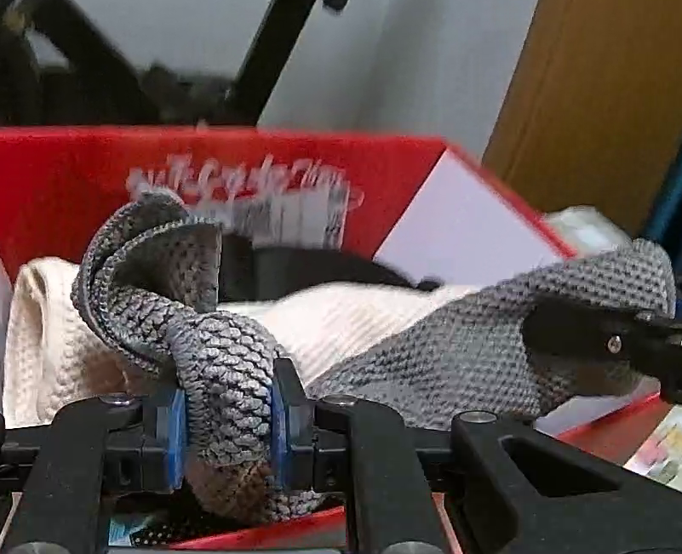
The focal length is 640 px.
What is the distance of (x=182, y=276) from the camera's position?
0.535 feet

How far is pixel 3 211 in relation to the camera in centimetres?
29.5

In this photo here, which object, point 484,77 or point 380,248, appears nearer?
point 380,248

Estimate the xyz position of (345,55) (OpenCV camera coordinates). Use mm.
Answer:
(18, -466, 1299)

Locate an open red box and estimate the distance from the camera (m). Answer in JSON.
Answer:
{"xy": [33, 180], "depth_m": 0.294}

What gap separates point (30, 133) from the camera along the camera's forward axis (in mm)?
282

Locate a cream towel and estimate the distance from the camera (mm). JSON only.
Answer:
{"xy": [356, 316], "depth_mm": 275}

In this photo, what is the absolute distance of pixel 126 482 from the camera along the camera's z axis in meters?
0.093

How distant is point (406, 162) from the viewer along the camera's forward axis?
0.409 metres

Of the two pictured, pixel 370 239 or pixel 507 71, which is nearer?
pixel 370 239

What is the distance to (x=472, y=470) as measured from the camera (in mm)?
89

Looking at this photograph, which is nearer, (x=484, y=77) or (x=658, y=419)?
(x=658, y=419)

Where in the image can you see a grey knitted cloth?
[441, 342]

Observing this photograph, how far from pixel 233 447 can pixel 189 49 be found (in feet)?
3.951

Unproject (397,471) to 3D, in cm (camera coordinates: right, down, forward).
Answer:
(0.8, 2.7, 8.5)

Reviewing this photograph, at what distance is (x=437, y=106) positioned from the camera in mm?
1072

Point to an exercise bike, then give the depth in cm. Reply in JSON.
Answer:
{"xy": [84, 37], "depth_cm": 88.0}

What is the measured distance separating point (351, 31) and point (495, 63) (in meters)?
0.470

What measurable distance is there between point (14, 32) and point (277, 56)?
41.9 centimetres

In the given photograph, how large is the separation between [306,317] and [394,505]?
19.2 centimetres

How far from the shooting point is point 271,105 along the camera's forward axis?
1.339 meters
